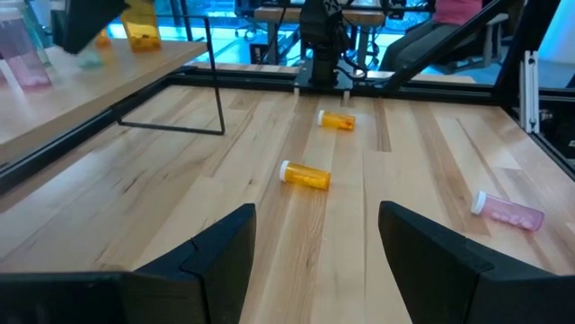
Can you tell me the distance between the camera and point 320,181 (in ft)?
1.19

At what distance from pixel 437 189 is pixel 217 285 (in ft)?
1.21

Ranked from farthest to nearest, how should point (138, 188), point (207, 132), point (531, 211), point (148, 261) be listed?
1. point (207, 132)
2. point (138, 188)
3. point (531, 211)
4. point (148, 261)

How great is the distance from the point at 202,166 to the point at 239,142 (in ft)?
0.26

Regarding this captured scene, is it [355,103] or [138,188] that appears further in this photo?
[355,103]

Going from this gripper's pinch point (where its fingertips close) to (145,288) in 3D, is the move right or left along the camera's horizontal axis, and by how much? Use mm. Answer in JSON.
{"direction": "left", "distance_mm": 30}

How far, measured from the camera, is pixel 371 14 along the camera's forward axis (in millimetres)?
1660

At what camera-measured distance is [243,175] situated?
0.40 metres

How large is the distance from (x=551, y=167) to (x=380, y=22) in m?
1.51

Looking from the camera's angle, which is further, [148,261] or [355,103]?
[355,103]

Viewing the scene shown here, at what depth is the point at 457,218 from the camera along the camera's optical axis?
0.33 meters

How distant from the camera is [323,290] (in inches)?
10.12

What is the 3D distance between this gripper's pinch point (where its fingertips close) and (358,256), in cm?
20.0

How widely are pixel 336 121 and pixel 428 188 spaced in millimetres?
191

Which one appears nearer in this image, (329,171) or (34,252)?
(34,252)

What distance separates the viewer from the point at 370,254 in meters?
0.29

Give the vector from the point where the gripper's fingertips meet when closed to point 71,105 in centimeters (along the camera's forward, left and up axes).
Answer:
(11.9, 18.4, 6.6)

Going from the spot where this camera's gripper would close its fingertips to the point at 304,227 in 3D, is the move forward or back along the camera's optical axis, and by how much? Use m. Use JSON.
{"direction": "forward", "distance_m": 0.210}

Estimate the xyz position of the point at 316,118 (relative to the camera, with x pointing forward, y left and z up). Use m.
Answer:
(0.541, -0.049, 0.086)

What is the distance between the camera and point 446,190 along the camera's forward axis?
37.0 cm

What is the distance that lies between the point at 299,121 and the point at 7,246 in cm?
42.0

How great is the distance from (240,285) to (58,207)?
36.9cm

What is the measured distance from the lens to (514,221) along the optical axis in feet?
1.03

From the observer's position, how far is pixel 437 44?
1.827 ft

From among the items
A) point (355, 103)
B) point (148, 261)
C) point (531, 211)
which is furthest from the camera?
point (355, 103)

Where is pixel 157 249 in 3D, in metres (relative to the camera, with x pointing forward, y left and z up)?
(0.293, 0.135, -0.086)

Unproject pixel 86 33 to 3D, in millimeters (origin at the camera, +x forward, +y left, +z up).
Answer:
(289, 204, 131)
